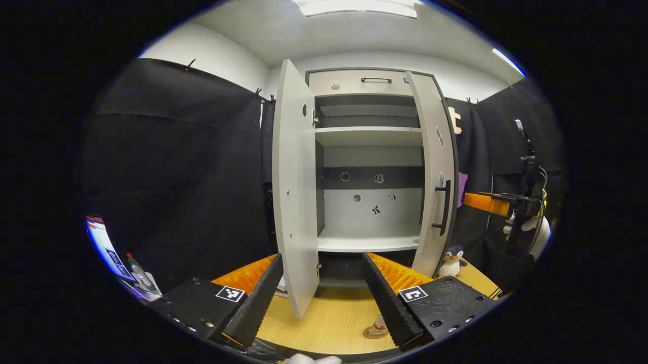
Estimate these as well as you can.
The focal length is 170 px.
the spot at pixel 228,233 z distance from camera (mm) ... 771
nearest to cam (the spot at pixel 421,221|the cabinet shelves @ 367,136) ... cabinet shelves @ 367,136
depth reading for the spot at pixel 362,120 (mm) ... 693
the spot at pixel 362,251 vs the spot at pixel 262,256 closest ... spot at pixel 362,251
depth excess of the spot at pixel 246,128 over the spot at pixel 396,224 (mm) ... 164
